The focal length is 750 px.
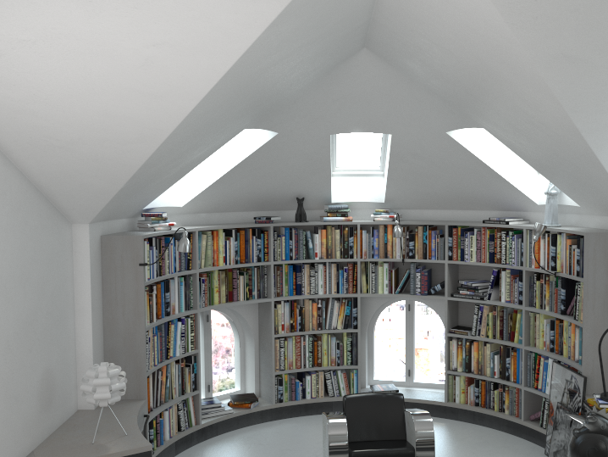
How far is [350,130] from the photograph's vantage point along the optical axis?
6975 millimetres

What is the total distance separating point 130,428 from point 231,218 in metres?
2.81

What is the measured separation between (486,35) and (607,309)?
130 inches

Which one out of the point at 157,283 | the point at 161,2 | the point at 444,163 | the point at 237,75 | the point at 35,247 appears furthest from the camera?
the point at 444,163

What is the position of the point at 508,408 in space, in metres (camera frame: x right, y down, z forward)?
(2.02, 1.78, 7.32)

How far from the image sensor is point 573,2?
3.23 m

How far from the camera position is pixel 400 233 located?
7531mm

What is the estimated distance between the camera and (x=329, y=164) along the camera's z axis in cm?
744

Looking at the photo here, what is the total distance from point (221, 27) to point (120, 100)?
0.92 metres

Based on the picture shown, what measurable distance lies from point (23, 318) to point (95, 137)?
1.37 metres

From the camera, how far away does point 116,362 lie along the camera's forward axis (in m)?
6.31

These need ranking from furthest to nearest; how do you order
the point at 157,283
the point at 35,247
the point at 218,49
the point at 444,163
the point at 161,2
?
the point at 444,163 > the point at 157,283 > the point at 35,247 > the point at 218,49 > the point at 161,2

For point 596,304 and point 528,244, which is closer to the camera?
point 596,304

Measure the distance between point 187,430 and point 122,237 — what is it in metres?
2.04

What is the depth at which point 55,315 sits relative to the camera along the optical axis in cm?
561

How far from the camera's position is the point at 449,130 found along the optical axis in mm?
6596

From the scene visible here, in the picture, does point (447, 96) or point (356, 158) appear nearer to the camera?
point (447, 96)

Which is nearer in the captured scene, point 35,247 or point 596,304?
point 35,247

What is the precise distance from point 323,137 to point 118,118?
2987mm

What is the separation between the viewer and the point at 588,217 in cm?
667

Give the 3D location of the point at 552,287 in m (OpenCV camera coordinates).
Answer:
(2.28, 0.54, 6.75)

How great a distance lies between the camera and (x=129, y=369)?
20.7ft

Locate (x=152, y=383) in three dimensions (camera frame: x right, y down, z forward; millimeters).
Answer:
(-1310, 1341, 6586)
